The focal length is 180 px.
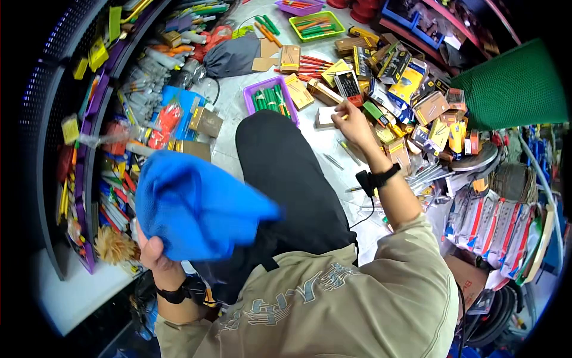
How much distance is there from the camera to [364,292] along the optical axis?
8.35 inches

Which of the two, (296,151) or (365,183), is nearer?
(296,151)

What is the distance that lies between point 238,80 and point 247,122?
620mm

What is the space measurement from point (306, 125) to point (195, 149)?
1.726 feet

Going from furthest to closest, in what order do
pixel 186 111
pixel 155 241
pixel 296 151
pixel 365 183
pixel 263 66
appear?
pixel 263 66, pixel 186 111, pixel 365 183, pixel 296 151, pixel 155 241

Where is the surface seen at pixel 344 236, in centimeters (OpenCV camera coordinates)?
(11.1, 13.7, 39.2)

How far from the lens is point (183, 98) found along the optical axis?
26.74 inches

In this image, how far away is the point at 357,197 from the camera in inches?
34.33

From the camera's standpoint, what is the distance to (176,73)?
730 millimetres

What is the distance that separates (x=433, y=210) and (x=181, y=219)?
123.9 centimetres

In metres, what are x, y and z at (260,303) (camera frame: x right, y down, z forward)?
(-0.064, 0.231, 0.271)

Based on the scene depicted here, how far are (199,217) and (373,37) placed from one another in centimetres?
115.5

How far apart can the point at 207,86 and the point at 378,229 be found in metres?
1.186

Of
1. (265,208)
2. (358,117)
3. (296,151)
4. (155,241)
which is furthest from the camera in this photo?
(358,117)

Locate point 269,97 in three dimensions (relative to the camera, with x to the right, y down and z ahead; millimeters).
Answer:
(-124, -371, 805)

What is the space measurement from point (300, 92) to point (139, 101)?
0.765 meters

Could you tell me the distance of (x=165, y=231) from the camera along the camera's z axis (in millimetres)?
157

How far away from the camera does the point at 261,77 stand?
0.831m

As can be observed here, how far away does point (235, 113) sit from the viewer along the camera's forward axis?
2.759 ft

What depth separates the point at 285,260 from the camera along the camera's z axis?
1.236 feet

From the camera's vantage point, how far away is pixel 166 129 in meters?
0.672

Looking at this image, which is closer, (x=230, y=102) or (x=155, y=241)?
(x=155, y=241)
